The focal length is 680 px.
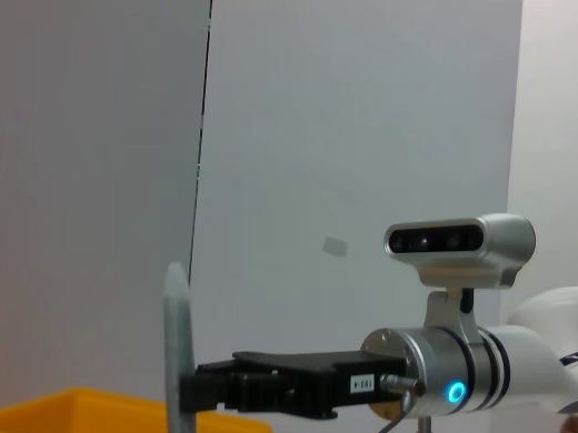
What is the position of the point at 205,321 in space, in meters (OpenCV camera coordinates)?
(-0.116, 0.145, 0.926)

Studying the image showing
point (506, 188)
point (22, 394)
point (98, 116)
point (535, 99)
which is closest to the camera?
point (22, 394)

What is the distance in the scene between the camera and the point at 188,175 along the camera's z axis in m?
0.911

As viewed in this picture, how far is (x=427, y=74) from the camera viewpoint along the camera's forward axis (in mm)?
859

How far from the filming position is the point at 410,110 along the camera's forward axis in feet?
2.828

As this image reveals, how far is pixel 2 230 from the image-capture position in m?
0.570

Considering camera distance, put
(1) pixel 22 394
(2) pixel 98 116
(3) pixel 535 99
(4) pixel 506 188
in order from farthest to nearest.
(3) pixel 535 99
(4) pixel 506 188
(2) pixel 98 116
(1) pixel 22 394

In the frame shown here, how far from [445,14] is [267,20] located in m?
0.230

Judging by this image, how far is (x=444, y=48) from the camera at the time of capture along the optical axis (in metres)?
0.856

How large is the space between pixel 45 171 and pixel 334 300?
1.345 ft

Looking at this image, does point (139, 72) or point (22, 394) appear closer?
point (22, 394)

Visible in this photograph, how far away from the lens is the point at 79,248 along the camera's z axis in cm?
67.7

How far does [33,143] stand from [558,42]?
1.880m

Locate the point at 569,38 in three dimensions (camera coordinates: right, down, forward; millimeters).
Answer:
(835, -532, 2098)

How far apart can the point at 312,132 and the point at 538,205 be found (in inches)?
58.54

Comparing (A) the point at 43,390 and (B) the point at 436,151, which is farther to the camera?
(B) the point at 436,151

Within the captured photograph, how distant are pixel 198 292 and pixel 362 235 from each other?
24.2 cm

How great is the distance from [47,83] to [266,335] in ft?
1.447

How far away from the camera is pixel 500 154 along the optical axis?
0.833m

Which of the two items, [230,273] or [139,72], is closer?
[139,72]

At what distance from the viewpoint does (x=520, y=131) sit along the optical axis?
2.137m

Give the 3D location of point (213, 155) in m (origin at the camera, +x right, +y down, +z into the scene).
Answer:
(-0.104, -0.084, 0.933)

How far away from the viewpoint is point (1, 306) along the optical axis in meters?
0.574
